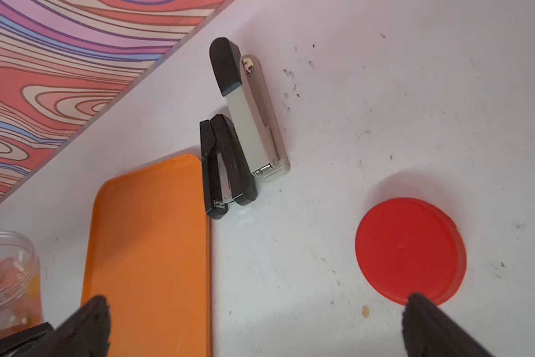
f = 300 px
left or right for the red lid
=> Right
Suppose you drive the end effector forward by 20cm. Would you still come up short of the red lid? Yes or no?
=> No
